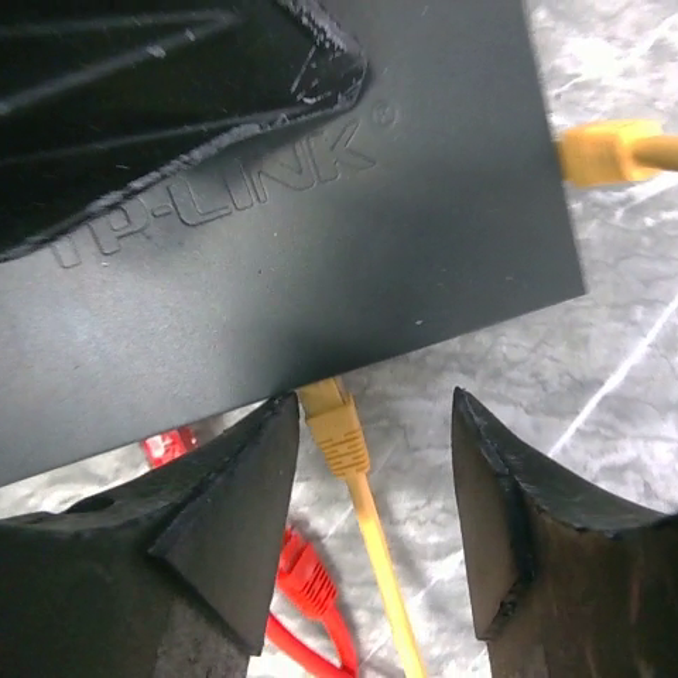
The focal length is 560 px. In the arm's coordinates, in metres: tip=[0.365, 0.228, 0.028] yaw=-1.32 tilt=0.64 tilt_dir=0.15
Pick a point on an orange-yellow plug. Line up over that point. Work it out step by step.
Orange-yellow plug: at (332, 424)
Where the gripper would land: (370, 386)
Gap right in the picture ≈ -0.011 m
Gap up in the picture ≈ -0.006 m
Picture right, in the arm's axes = (cos(yaw), sin(yaw)) = (cos(-1.32), sin(-1.32)) = (0.248, -0.969)
Picture up, in the arm's axes = (-sin(yaw), cos(yaw)) = (0.969, 0.248)
Move = gap right × picture right + gap up × picture up = -0.011 × (0.248, -0.969) + (-0.006) × (0.969, 0.248) = (-0.009, 0.009) m
Target = tip + move = (0.365, 0.228) + (-0.009, 0.009) = (0.356, 0.237) m
Distance to move = √((-0.009)² + 0.009²) = 0.013 m
Already lined up (within 0.02 m)? 0.013 < 0.02, so yes
